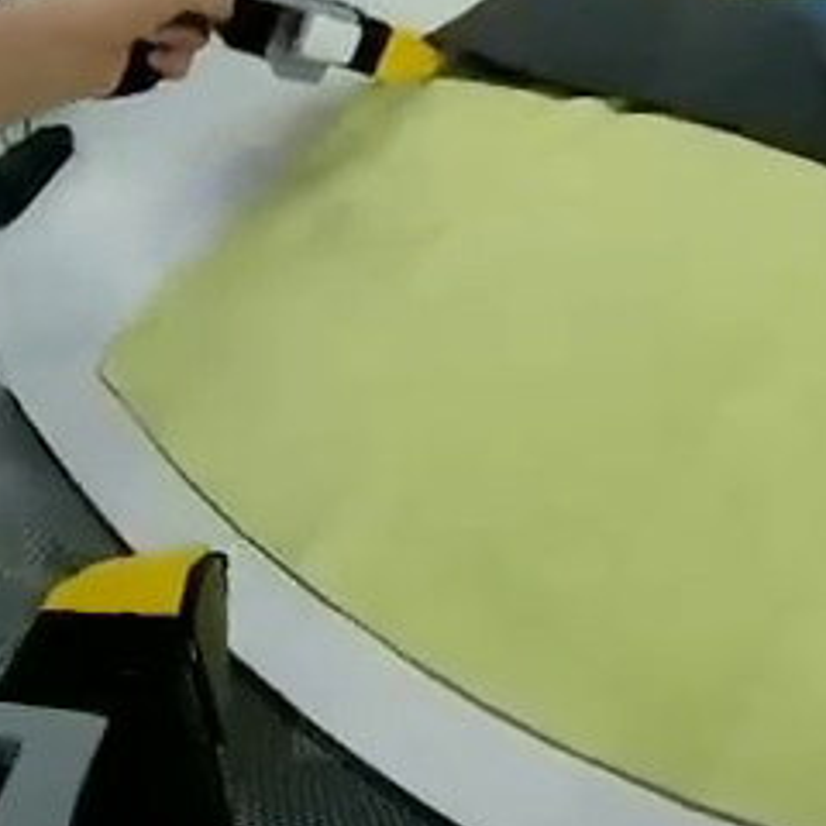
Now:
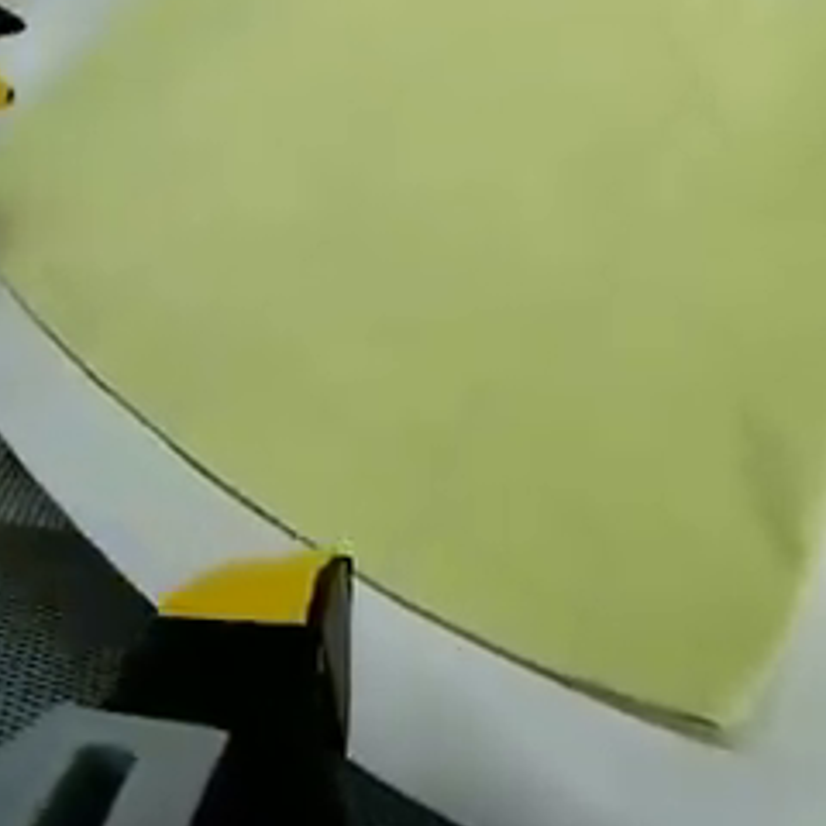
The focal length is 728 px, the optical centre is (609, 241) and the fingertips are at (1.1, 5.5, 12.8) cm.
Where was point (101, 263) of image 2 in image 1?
[261, 435]
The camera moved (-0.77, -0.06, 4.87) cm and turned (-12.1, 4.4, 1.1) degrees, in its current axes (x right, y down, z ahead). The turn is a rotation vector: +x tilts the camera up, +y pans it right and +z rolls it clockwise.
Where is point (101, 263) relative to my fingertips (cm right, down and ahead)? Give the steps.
Same point in image 1: (261, 435)
Lens distortion: too large to triangulate
Depth by eye ~ 20.1 cm
Right of the camera ~ -17.1 cm
Down from the camera ~ 0.7 cm
From the fingertips = (right, down, depth) - fingertips = (-17.1, 0.7, 20.1) - (1.1, 5.5, 12.8) = (-18.2, -4.8, 7.3) cm
Between the fingers? no
